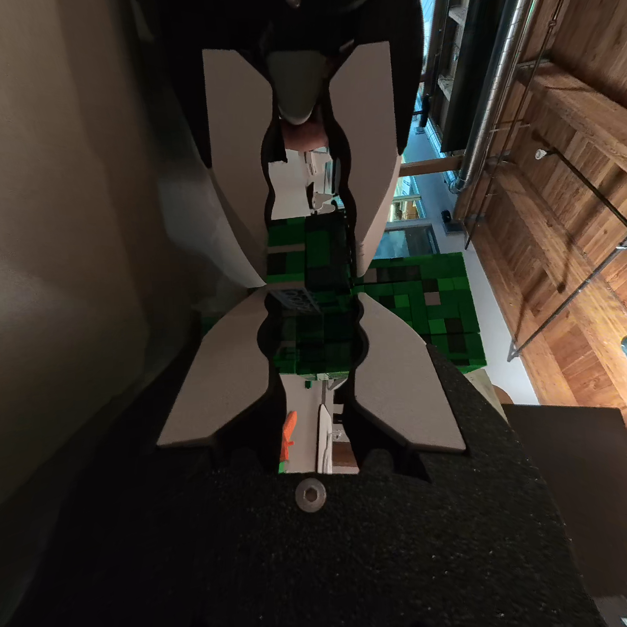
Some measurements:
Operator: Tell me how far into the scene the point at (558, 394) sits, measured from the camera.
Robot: Looking through the camera, the point at (558, 394) is about 3.435 meters away.
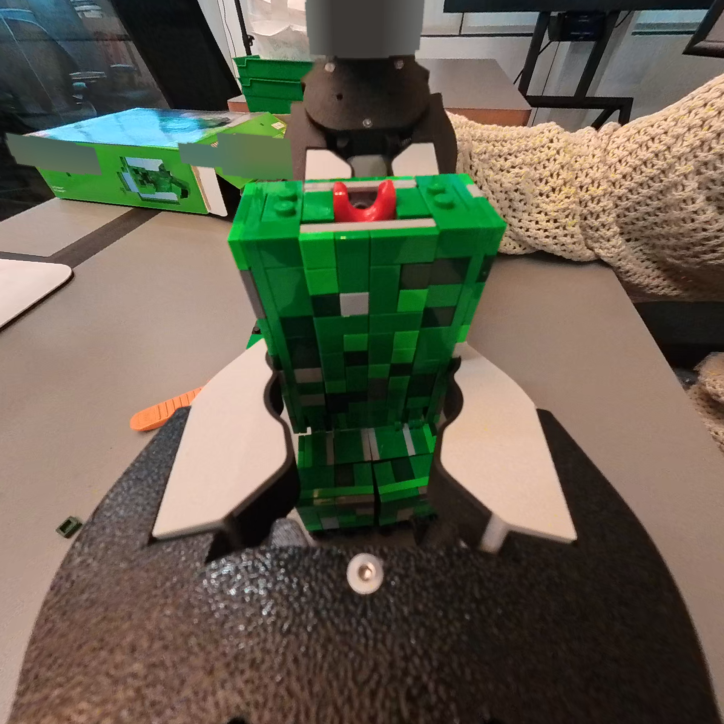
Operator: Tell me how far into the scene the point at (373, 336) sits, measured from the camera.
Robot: Looking through the camera, the point at (373, 336) is about 0.095 meters away.
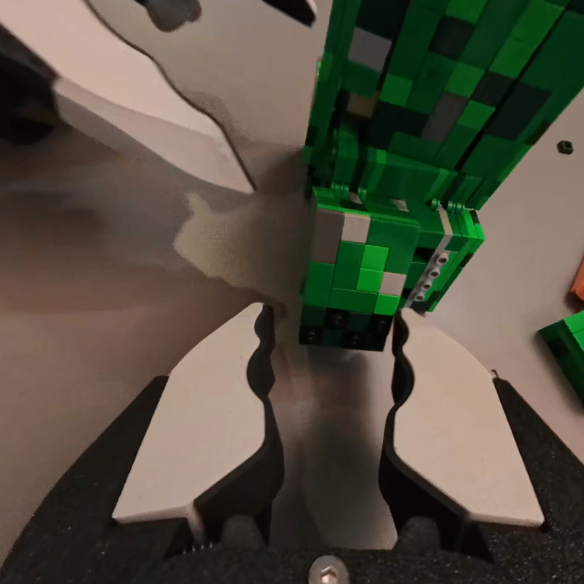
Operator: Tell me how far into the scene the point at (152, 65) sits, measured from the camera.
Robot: Looking through the camera, the point at (152, 65) is about 0.116 meters away.
